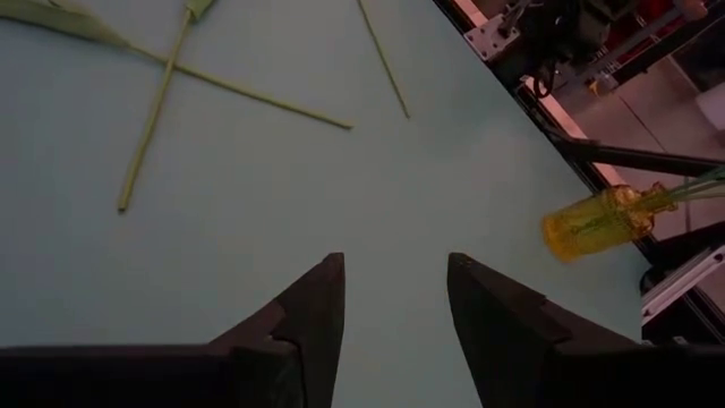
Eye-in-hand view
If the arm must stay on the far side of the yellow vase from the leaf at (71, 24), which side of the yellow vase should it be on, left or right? right
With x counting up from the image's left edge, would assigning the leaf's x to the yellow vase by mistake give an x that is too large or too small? too small
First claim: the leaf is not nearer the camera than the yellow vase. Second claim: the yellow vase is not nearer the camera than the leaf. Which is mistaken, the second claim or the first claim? the first claim
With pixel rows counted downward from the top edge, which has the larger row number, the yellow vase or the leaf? the yellow vase
